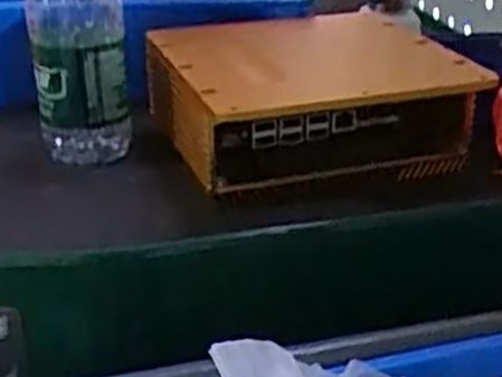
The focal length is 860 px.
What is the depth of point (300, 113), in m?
0.56
